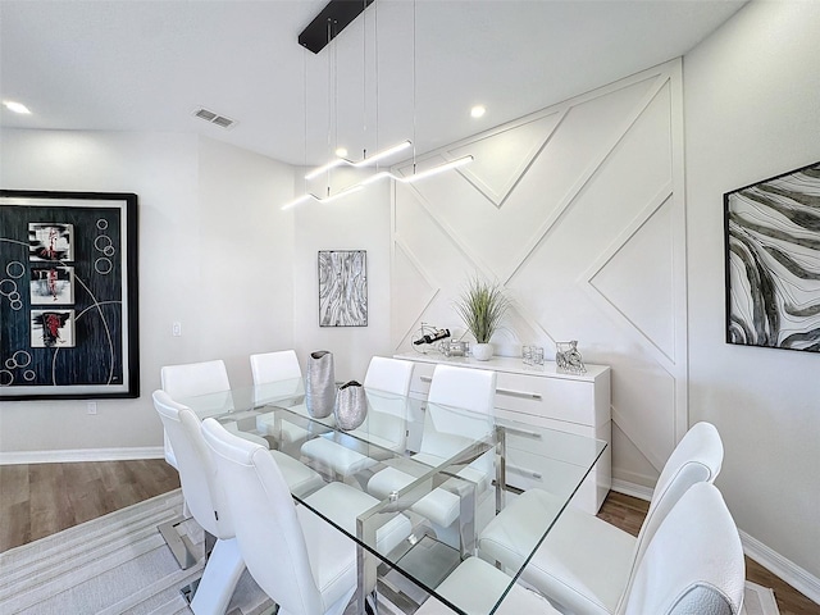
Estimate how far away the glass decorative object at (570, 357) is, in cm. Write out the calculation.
Edges: (571, 340), (571, 373)
Physical size ≈ 23.7 cm
Apparent size = 373 − 340 = 33 px
Focal length ≈ 370 px
Distance = focal length × physical size / apparent size = 370 × 23.7 / 33 = 265.7 cm
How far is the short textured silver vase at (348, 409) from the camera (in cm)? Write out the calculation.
Edges: (353, 380), (349, 431)
Physical size ≈ 28.6 cm
Apparent size = √((353 − 349)² + (431 − 380)²) = 51 px
Distance = focal length × physical size / apparent size = 370 × 28.6 / 51 = 207.5 cm
